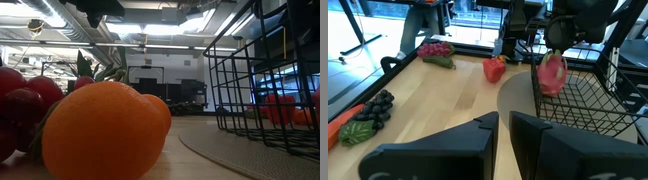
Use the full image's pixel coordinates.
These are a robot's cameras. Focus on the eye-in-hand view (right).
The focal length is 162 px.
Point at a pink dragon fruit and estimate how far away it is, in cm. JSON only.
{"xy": [551, 74], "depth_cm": 45.2}
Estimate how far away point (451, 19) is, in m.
3.046
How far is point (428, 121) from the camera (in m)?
0.409
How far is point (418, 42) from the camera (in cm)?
219.3
